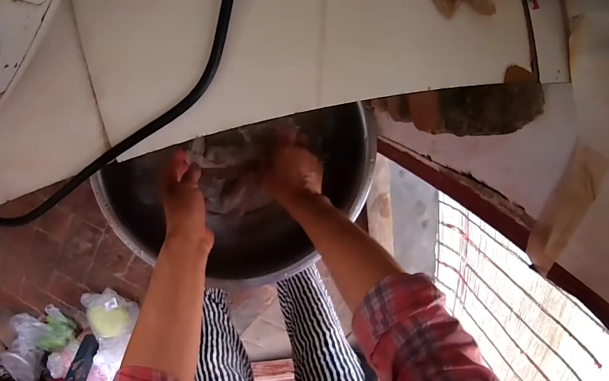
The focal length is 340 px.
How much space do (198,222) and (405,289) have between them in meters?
0.223

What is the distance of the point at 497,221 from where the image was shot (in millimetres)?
375

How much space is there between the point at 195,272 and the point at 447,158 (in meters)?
0.391

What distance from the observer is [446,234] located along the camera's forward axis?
116.6 cm

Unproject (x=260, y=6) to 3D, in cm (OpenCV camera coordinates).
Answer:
(-1.9, -9.9, 16.1)

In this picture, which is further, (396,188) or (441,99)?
(396,188)

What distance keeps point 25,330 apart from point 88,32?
118.5 cm

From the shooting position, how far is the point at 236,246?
0.500m

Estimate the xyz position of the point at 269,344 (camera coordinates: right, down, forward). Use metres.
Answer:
(-0.116, 0.557, 1.132)

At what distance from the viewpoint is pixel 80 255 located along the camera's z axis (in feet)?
2.958

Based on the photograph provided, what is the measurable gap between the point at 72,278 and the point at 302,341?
836 millimetres

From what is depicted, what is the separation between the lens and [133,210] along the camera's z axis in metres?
0.445

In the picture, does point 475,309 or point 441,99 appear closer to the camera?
point 441,99

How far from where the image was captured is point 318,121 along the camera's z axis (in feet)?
1.551

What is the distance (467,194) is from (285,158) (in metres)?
0.260

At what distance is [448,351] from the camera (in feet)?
0.731

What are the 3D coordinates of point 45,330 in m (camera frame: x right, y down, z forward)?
(-0.855, 0.456, 0.809)

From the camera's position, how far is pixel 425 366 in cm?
21.9

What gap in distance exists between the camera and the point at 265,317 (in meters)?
1.140

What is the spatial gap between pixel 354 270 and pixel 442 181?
262 millimetres
